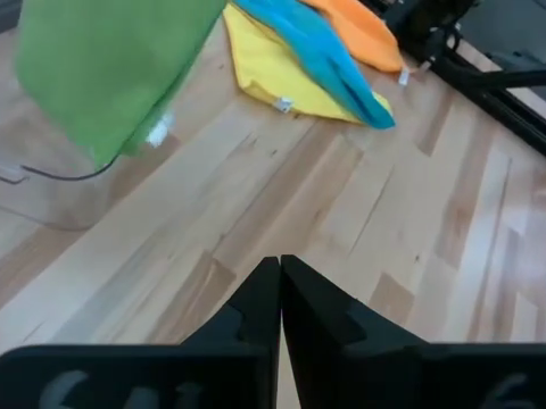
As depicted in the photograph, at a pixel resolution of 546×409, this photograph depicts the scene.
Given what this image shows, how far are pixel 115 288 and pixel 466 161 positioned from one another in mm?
547

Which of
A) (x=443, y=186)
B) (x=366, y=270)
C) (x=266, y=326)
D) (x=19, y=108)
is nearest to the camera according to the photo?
(x=266, y=326)

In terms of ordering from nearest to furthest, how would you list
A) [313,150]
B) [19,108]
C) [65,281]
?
[65,281]
[19,108]
[313,150]

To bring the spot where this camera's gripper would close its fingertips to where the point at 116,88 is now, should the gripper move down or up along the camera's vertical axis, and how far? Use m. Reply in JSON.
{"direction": "up", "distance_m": 0.097}

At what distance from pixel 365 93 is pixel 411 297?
0.273m

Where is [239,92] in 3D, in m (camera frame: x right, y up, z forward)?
(-0.044, 0.143, 0.469)

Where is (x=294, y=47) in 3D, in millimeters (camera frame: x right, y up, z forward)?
(29, 223, 525)

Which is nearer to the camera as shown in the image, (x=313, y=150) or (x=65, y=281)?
(x=65, y=281)

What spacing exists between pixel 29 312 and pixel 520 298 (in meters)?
0.562

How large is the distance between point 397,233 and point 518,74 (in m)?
0.414

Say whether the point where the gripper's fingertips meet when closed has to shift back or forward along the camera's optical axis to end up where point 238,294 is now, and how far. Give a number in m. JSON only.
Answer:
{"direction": "back", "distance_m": 0.033}

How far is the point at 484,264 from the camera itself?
0.505 metres

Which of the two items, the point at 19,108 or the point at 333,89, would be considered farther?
the point at 333,89

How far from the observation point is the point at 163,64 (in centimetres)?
22.6

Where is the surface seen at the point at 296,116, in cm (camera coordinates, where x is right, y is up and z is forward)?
(3.0, 11.6, 49.1)

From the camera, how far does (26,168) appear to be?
31.4 cm

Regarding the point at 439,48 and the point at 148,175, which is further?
the point at 439,48

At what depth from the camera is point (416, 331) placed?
0.410 m

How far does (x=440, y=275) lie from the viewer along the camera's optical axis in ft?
1.520

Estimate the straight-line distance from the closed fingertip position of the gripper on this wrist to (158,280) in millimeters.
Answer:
238

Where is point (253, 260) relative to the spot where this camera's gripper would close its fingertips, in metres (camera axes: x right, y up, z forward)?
(-0.022, -0.036, 0.258)

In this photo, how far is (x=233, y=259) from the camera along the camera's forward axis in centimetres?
35.9

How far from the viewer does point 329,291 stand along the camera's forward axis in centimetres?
8.0

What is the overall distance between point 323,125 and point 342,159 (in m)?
0.055

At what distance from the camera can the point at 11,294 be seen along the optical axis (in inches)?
10.49

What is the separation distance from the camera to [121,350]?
34mm

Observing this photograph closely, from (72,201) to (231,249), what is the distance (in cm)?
15.4
